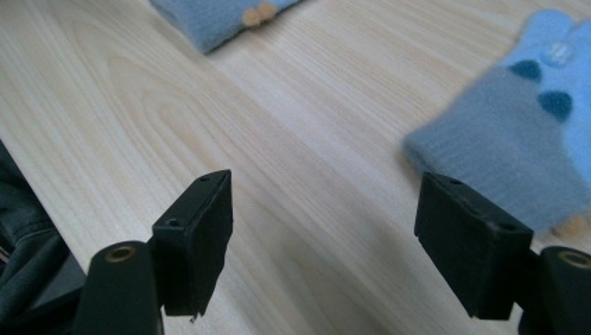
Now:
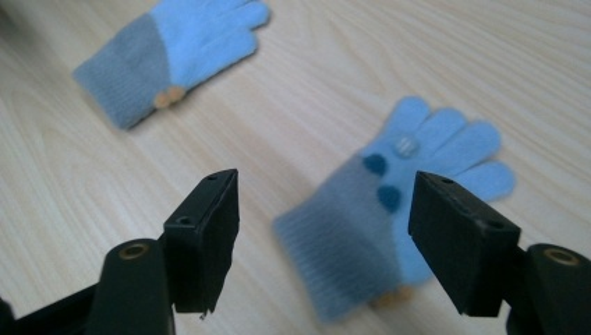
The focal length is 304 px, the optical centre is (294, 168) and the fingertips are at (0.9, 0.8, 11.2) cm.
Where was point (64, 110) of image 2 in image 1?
[132, 38]
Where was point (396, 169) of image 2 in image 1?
[553, 77]
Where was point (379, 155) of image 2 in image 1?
[532, 61]
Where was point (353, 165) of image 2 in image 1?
[494, 76]
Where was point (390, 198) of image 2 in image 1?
[559, 102]
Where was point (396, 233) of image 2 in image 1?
[569, 146]
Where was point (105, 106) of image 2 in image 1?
[187, 20]
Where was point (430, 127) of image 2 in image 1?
[580, 37]
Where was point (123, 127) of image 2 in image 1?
[205, 48]
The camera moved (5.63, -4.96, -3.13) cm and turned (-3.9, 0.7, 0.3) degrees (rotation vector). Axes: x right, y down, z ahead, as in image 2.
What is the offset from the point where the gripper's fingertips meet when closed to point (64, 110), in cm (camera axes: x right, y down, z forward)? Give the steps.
Match in image 1: (132, 38)
Lens distortion: small
Without the rotation = (132, 38) rotated by (3.9, -0.7, -0.3) degrees = (121, 13)
Shift in y = 13 − 110 = -97 px
Pixels from centre = 13 − 168 = -155 px
Depth = (focal length × move down − pixels from centre × move ahead) ÷ shift = (304 × (-4.96) − (-155) × (-3.13)) ÷ (-97) = (-1507.84 − 485.15) ÷ (-97) = -1992.99 ÷ (-97) = 20.5 cm
Right of the camera ≈ -15.7 cm
Down from the camera ≈ -3.9 cm
From the fingertips = (right, down, depth) − fingertips = (-15.7, -3.9, 20.5) − (0.9, 0.8, 11.2) = (-16.6, -4.7, 9.3) cm
Between the fingers? no
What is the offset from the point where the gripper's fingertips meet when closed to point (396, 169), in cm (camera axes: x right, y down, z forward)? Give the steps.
Match in image 1: (553, 77)
Lens distortion: small
Without the rotation = (553, 77) rotated by (3.9, -0.7, -0.3) degrees = (552, 54)
Shift in x = 552 − 396 = 156 px
Pixels from centre = 552 − 294 = 258 px
Depth = (focal length × move right − pixels from centre × move ahead) ÷ shift = (304 × 5.63 − 258 × (-3.13)) ÷ 156 = (1711.52 − (-807.54)) ÷ 156 = 2519.06 ÷ 156 = 16.1 cm
Right of the camera = (x − centre x) × depth ÷ focal length = (396 − 294) × 16.1 ÷ 304 = 5.4 cm
Down from the camera = (y − centre y) × depth ÷ focal length = (169 − 168) × 16.1 ÷ 304 = 0.1 cm
From the fingertips = (right, down, depth) − fingertips = (5.4, 0.1, 16.1) − (0.9, 0.8, 11.2) = (4.5, -0.7, 4.9) cm
Between the fingers? no
